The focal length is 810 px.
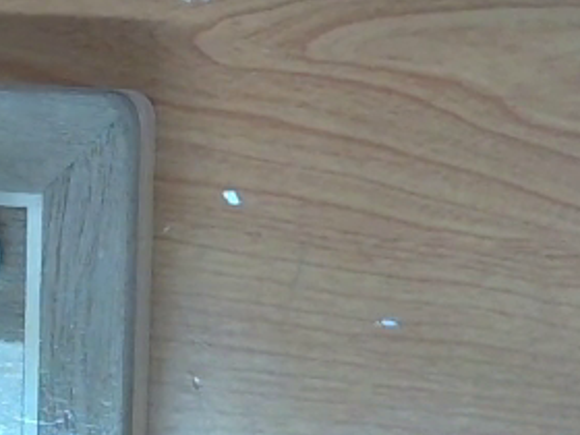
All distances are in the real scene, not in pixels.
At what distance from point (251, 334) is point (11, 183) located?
0.226ft

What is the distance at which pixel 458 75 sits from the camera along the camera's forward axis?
190 mm

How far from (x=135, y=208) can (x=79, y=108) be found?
2.4cm

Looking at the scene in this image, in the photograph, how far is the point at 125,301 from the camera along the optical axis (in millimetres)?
173

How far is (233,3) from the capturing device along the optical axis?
0.186 m

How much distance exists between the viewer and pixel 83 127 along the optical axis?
16.6 cm

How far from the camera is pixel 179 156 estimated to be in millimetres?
192

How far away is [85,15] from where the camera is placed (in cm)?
18.6

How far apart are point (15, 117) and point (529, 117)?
11.6cm

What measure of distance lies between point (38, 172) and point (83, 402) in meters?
0.051

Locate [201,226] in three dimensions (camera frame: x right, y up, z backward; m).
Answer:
(-0.021, -0.002, -0.195)

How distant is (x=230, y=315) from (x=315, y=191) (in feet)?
0.120

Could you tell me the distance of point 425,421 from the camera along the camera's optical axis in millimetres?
204

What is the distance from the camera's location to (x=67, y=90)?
0.167 metres

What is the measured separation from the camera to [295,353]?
201 mm

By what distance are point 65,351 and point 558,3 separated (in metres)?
0.135

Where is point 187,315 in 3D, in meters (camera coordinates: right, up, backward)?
(-0.025, -0.024, -0.199)

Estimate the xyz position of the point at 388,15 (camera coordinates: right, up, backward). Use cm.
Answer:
(2.2, 4.7, -18.8)
